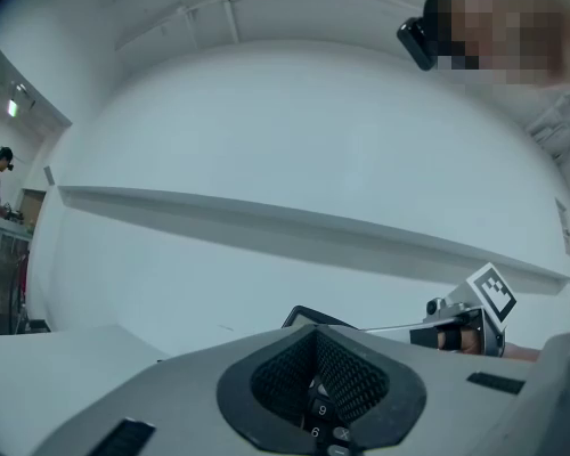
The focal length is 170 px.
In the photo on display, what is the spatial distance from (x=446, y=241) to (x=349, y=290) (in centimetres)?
41.9

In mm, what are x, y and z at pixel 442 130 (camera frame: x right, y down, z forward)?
(789, -534, 614)

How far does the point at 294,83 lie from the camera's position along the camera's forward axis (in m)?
0.79

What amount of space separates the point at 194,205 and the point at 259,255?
41.0 cm

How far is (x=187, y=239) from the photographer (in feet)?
2.44

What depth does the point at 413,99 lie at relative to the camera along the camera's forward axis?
695 mm

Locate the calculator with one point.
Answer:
[327,423]

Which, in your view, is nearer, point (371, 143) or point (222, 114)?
point (371, 143)

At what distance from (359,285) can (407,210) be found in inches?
12.93

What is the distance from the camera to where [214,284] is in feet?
2.19

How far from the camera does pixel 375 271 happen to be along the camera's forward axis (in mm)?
587

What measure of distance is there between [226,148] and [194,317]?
27.93 inches

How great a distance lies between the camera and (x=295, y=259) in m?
0.65

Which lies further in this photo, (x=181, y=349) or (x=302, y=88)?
(x=302, y=88)

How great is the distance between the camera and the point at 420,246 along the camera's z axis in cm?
58.5

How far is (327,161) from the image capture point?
60.2 cm

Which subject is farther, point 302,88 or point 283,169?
point 302,88

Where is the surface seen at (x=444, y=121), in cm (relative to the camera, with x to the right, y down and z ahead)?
(84.3, -62.0, 63.5)
